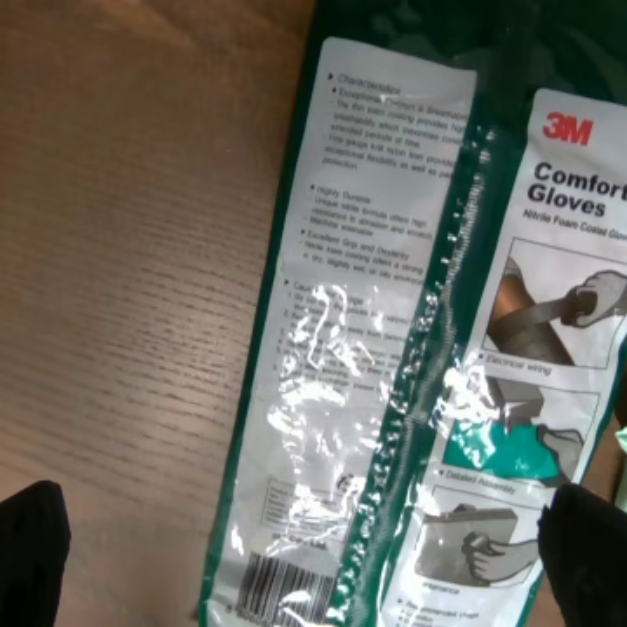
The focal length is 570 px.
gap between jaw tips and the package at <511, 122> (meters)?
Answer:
0.142
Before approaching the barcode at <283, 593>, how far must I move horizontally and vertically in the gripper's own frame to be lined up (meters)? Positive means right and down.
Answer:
(-0.006, 0.130)
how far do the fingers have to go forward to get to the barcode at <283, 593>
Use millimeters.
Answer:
85
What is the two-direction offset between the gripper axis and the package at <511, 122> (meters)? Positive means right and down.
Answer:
(0.067, -0.048)
